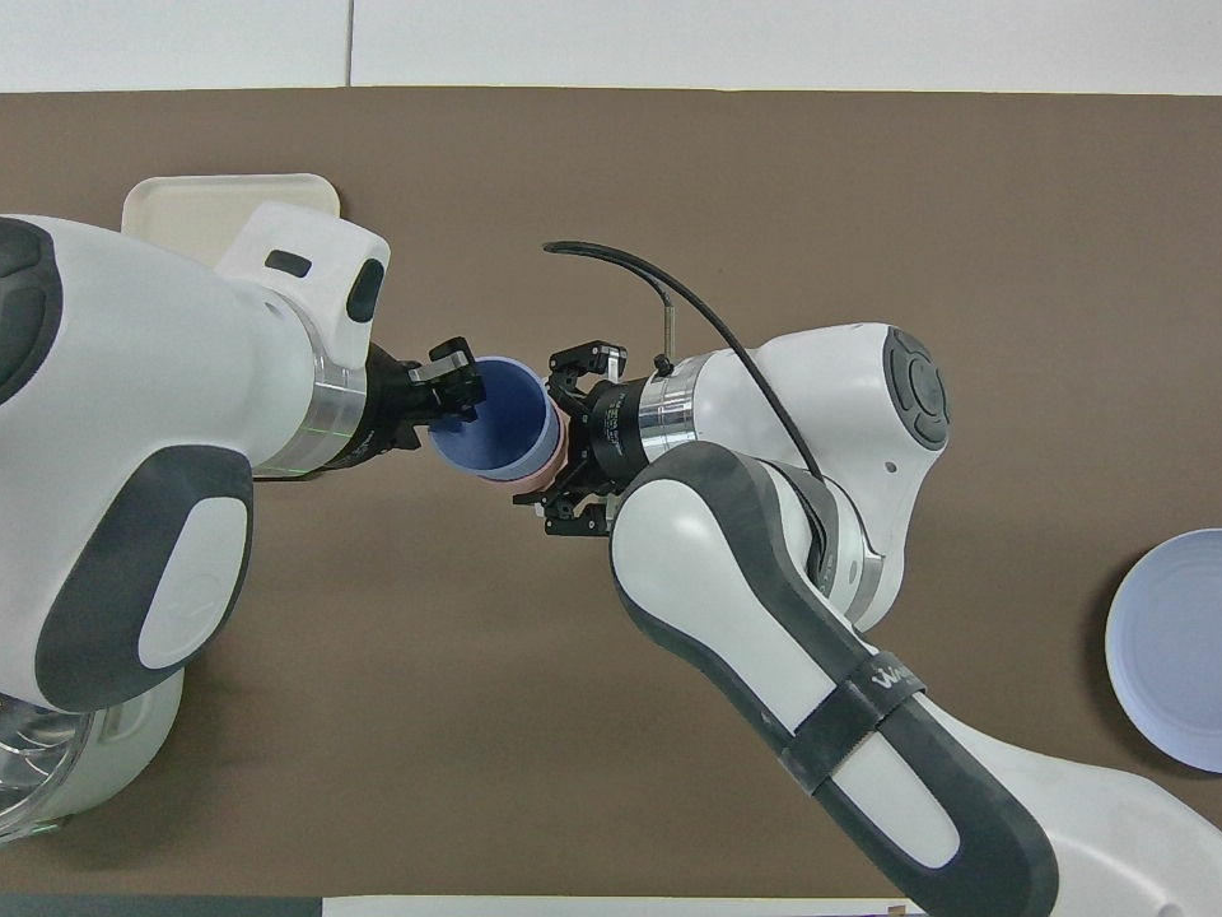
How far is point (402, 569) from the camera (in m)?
0.848
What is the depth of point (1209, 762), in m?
0.806
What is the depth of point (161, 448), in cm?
31.4
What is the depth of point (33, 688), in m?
0.301
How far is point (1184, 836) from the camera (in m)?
0.344
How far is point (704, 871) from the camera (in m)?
0.814
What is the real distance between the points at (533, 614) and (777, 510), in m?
0.494
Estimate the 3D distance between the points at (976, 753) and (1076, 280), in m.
0.664
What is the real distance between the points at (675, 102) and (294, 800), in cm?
77.4
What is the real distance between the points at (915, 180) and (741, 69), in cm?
21.6
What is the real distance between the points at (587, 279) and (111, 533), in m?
0.620
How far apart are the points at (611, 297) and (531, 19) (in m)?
0.311
